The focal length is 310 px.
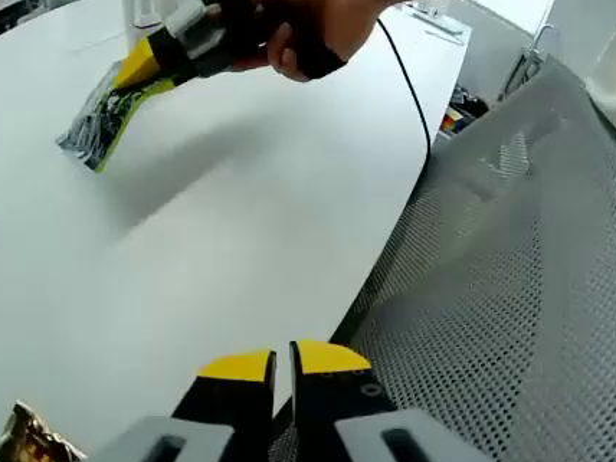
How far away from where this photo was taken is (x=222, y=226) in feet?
0.718

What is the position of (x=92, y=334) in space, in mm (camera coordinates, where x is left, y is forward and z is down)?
(134, 150, 70)

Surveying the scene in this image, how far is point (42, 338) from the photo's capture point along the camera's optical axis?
134 millimetres

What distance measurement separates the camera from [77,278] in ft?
0.543

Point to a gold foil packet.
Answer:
(35,448)

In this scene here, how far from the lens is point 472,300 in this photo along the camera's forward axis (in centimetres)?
16.4

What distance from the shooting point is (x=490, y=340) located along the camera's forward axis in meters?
0.131

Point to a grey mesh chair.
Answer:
[539,318]

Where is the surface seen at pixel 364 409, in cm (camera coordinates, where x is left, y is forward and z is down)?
(-1.5, 6.8, 4.7)

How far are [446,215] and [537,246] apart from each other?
0.108 m

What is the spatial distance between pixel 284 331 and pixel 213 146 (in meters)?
0.180

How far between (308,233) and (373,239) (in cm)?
5.4

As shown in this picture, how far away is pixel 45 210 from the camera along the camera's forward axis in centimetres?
18.4

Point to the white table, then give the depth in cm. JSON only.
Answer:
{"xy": [179, 246], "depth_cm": 20.1}

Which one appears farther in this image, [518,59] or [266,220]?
[518,59]

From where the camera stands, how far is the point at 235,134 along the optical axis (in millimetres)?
281

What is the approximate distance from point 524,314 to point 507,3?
2412mm

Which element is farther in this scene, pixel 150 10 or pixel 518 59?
pixel 518 59

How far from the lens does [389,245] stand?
0.933 ft

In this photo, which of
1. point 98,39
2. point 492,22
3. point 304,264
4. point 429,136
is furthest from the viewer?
point 492,22
